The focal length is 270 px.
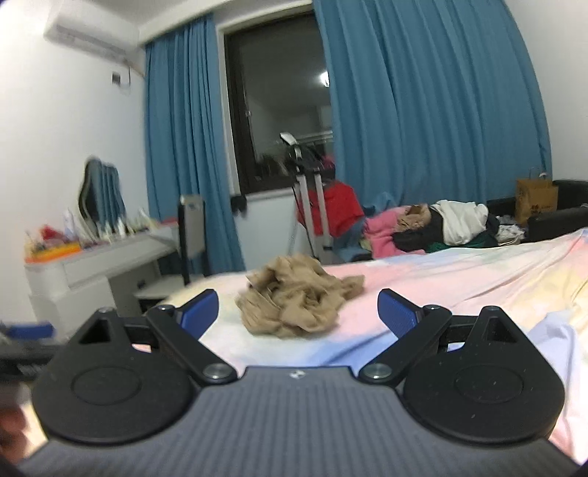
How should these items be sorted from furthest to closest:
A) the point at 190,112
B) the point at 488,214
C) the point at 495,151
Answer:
1. the point at 190,112
2. the point at 495,151
3. the point at 488,214

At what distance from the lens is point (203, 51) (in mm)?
1726

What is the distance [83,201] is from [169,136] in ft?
2.939

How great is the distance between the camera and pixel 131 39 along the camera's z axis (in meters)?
1.505

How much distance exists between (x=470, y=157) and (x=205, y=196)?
187.7 centimetres

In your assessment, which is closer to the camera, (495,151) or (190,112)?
(495,151)

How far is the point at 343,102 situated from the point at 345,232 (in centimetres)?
84.4

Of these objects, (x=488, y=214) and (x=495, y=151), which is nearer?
(x=488, y=214)

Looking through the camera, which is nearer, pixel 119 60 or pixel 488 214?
pixel 488 214

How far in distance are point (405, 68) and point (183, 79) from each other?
1.684 metres

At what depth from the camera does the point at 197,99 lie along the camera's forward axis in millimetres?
1799

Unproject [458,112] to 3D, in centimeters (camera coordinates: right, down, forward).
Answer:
(106.6, -78.5, 146.6)

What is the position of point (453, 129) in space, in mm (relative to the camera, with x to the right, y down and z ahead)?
(1013, -660, 1489)

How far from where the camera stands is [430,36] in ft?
4.493

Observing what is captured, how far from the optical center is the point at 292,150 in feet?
3.964

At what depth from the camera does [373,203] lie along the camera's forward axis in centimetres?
166.1

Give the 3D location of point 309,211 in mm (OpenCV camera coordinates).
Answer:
(54, -92, 1287)

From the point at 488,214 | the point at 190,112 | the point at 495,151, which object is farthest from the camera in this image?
the point at 190,112

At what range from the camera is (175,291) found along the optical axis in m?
1.475

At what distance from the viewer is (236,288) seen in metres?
0.703

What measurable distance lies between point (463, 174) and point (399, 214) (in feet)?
1.865

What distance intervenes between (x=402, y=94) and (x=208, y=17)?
1.676 m

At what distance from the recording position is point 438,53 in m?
1.397
